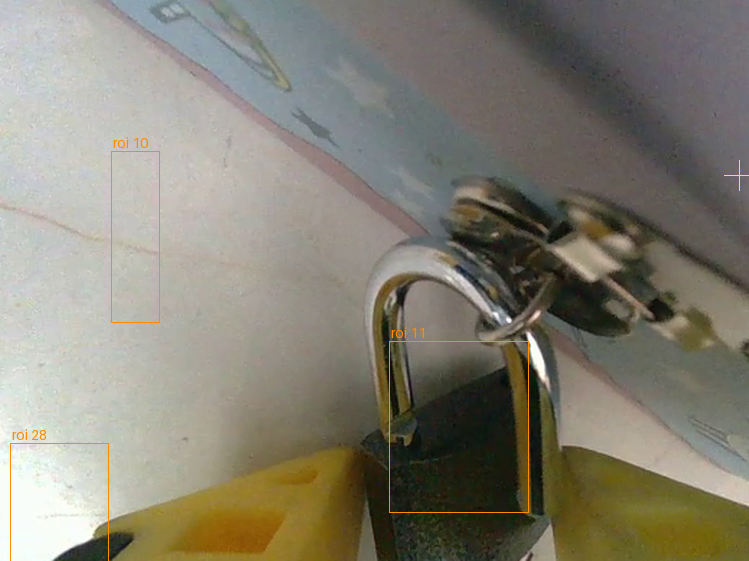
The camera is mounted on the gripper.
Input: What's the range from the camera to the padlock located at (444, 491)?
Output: Roughly 75mm from the viewpoint.
